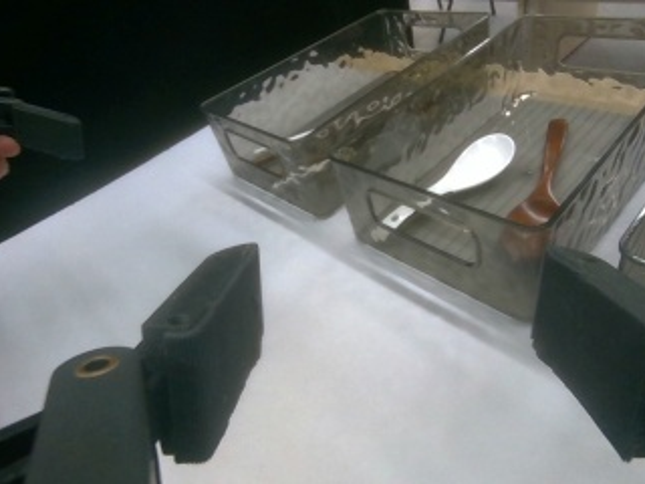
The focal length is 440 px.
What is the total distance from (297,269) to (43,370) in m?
0.20

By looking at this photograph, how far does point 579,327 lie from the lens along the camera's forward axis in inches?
3.05

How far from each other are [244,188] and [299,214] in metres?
0.09

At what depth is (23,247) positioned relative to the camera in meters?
0.47

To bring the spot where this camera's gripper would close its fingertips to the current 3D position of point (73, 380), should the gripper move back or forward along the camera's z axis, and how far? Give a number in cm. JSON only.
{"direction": "back", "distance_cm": 5.0}

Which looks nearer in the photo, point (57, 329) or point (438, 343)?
point (438, 343)

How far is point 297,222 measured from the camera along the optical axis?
1.235 feet

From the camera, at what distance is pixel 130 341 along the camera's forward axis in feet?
1.07

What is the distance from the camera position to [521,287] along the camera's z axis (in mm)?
225

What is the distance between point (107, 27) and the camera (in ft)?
1.95

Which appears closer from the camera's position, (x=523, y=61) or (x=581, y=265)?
(x=581, y=265)

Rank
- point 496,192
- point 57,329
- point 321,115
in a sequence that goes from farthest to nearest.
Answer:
point 321,115 → point 57,329 → point 496,192

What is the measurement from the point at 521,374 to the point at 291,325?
0.14 m

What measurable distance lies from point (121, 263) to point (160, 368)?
0.37m

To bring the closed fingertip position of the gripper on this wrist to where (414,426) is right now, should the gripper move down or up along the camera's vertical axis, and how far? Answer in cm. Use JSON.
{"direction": "down", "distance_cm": 8.8}

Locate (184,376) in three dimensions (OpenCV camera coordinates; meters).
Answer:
(-0.020, 0.020, 0.066)

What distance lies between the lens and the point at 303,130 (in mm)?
499

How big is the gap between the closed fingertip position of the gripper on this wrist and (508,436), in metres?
0.15

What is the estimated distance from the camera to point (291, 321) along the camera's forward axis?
298 mm

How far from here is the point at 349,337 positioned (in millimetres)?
274

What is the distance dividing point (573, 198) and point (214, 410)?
19.8cm

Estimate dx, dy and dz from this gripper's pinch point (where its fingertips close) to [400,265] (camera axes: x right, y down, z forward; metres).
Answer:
(0.037, 0.010, 0.196)

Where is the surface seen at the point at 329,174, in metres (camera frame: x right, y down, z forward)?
(0.006, -0.054, 0.351)

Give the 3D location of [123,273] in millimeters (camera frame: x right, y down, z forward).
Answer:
(-169, 27, 391)

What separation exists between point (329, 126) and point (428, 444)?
22.7cm

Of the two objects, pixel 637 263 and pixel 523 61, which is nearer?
pixel 637 263

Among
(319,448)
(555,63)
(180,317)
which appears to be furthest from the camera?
(555,63)
